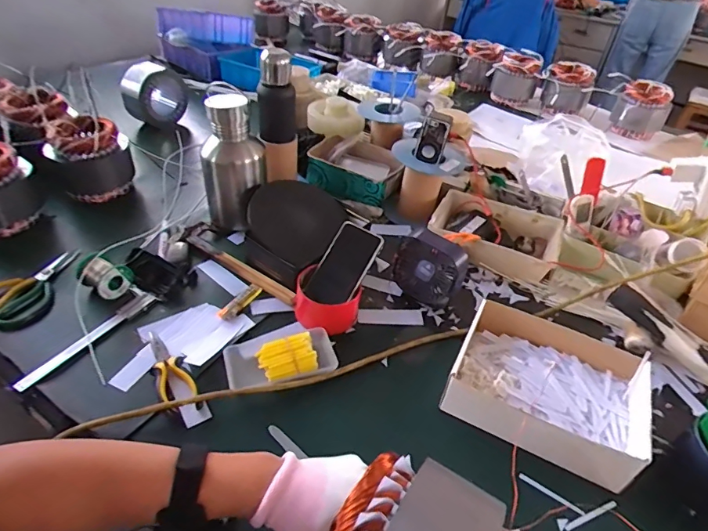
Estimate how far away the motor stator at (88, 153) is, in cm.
95.3
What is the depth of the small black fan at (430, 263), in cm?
79.9
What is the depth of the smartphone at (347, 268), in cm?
73.3
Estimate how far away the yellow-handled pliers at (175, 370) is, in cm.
63.8
